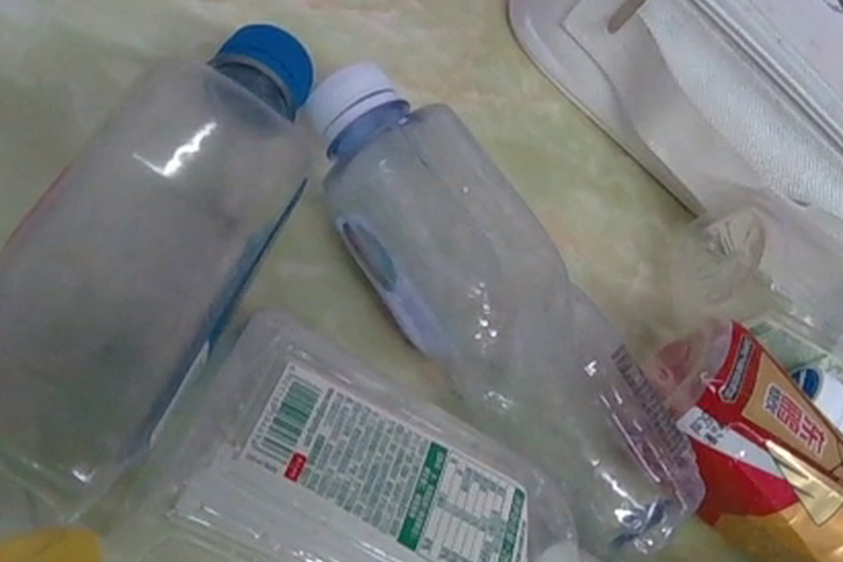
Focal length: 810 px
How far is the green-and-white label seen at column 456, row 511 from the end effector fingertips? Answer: My estimate: 9.8 cm.
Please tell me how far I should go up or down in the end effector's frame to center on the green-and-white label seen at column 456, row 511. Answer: It's 6.9 cm down.
